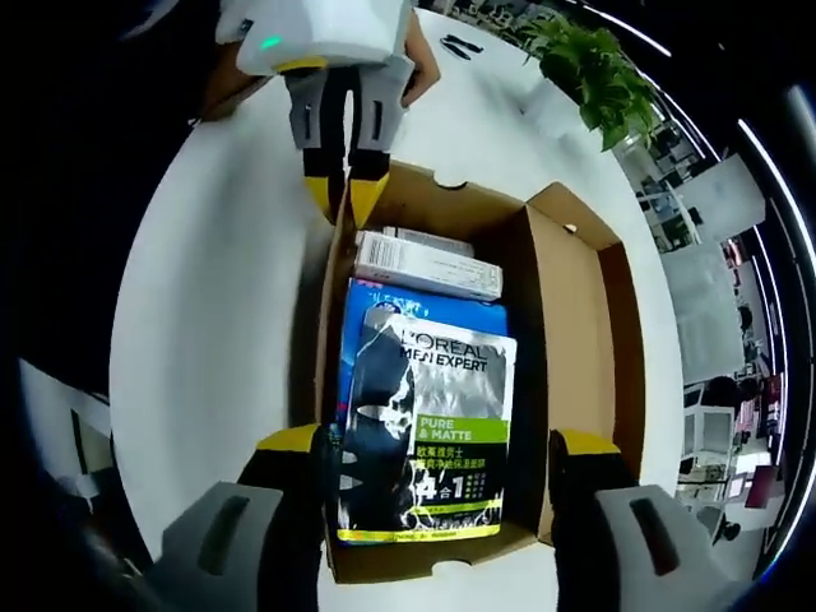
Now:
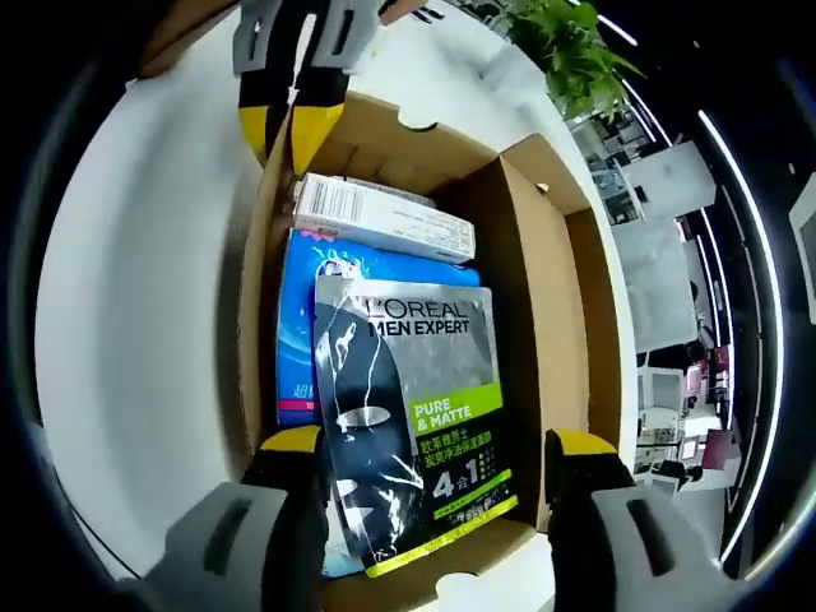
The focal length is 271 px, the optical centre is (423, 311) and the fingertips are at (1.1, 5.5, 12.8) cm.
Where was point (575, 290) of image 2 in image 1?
[604, 321]
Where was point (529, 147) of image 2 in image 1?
[552, 195]
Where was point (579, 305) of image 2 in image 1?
[607, 337]
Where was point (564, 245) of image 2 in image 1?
[594, 280]
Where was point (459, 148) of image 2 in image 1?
[488, 201]
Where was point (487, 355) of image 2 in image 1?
[500, 394]
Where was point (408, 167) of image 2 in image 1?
[447, 218]
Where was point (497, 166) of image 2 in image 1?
[523, 214]
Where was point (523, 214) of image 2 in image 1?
[545, 258]
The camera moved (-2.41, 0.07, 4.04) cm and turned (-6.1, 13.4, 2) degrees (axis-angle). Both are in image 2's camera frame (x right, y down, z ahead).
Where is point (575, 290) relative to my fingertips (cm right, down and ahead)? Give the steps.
Same point in image 1: (604, 321)
Lens distortion: too large to triangulate
Estimated depth ≈ 25.4 cm
Right of the camera ≈ 16.2 cm
Down from the camera ≈ -2.3 cm
From the fingertips = (right, down, depth) - fingertips = (16.2, -2.3, 25.4) - (1.1, 5.5, 12.8) = (15.1, -7.8, 12.6) cm
Would closing now pinch that exact spot? no
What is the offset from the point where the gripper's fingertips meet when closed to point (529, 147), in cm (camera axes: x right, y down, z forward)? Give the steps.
Same point in image 1: (552, 195)
Lens distortion: large, but it has little effect on this depth
With the camera's turn undone = (552, 195) rotated by (6.1, -13.4, -2) degrees = (481, 167)
Parallax in x = 481 - 529 = -48 px
Pixels from centre = 481 - 423 = 58 px
Depth = (focal length * move right - pixels from centre * move ahead) / parallax = (271 * (-2.41) - 58 * 4.04) / (-48) = (-653.11 - 234.32) / (-48) = -887.43 / (-48) = 18.5 cm
Right of the camera ≈ 9.0 cm
Down from the camera ≈ -13.9 cm
From the fingertips = (right, down, depth) - fingertips = (9.0, -13.9, 18.5) - (1.1, 5.5, 12.8) = (7.9, -19.4, 5.7) cm
Would closing now pinch that exact spot? no
